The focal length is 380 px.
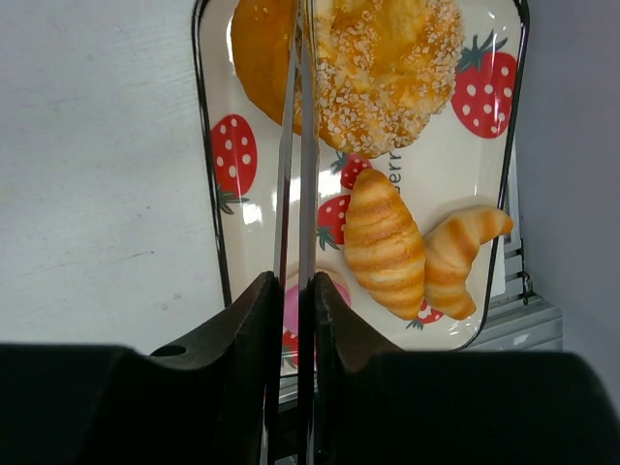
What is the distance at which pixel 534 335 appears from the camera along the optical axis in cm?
44.4

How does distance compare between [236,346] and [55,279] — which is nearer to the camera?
[236,346]

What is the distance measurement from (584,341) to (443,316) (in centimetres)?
16.0

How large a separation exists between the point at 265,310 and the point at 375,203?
221 mm

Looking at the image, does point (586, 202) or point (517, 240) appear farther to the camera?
point (517, 240)

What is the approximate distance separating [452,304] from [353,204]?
0.462 ft

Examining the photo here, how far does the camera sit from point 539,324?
1.443ft

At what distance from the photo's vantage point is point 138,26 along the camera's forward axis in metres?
0.276

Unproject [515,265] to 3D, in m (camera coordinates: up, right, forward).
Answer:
(-0.032, 0.234, 0.430)

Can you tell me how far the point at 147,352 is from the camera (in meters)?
0.369

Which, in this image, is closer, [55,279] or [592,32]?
[592,32]

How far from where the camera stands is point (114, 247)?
32.9cm

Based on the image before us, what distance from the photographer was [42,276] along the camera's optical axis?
0.327 meters

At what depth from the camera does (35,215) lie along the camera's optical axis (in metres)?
0.309

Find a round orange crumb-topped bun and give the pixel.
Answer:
[387, 58]

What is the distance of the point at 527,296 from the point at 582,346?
7.3 cm

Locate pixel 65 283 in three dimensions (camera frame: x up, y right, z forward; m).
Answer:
(-0.040, -0.217, 0.332)

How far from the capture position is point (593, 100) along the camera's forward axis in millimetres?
298
